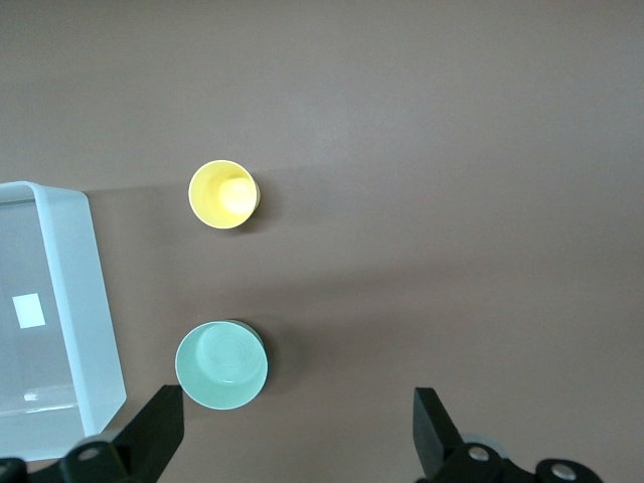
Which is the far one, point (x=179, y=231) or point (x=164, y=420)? point (x=179, y=231)
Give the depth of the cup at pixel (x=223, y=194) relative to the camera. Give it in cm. 51.0 cm
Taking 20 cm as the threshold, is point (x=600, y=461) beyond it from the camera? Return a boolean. true
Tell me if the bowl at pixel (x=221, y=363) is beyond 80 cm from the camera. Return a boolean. false
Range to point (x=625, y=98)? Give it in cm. 49.4 cm
